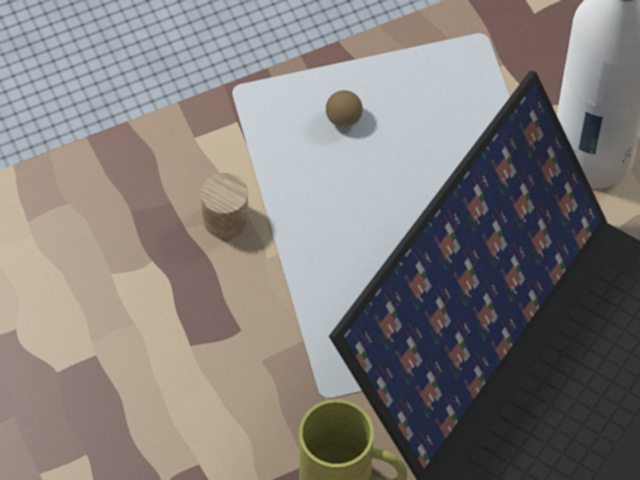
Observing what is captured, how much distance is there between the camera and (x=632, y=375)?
232.1cm

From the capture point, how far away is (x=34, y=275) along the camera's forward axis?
238.8 cm

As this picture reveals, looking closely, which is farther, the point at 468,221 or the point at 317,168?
the point at 317,168

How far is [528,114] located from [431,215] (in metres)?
0.162

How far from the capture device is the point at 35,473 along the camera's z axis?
2.278 m

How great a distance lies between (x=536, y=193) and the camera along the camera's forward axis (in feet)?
7.581

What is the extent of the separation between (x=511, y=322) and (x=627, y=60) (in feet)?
0.944

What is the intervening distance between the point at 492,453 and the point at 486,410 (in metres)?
0.047

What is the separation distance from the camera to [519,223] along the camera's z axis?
229.9 centimetres

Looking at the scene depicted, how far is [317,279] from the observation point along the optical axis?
2386 millimetres

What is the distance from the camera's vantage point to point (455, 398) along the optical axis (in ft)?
7.467

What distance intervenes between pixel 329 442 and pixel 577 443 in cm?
24.4

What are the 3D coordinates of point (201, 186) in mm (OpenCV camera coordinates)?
(-125, -56, 2442)

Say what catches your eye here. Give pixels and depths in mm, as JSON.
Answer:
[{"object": "mug", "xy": [340, 443], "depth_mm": 2276}, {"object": "laptop", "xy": [506, 318], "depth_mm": 2313}]

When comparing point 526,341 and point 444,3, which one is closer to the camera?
point 526,341

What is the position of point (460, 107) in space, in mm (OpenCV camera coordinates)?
(151, -142, 2492)

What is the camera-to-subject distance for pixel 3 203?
7.975 feet

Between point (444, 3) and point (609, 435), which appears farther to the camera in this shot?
point (444, 3)
